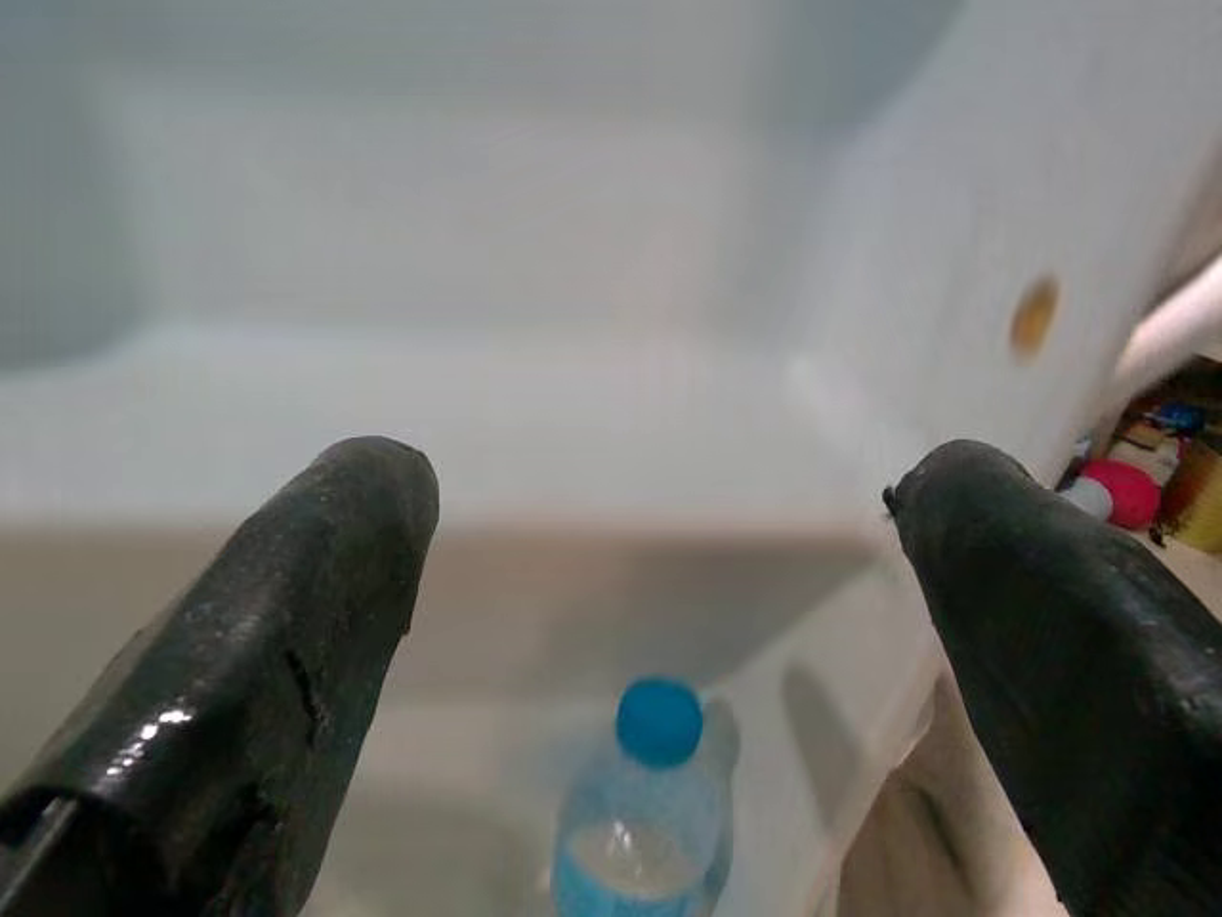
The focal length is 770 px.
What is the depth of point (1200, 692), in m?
0.06
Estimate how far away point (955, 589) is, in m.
0.09
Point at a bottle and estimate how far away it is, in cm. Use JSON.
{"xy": [648, 812], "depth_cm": 24.0}
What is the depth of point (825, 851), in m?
0.22
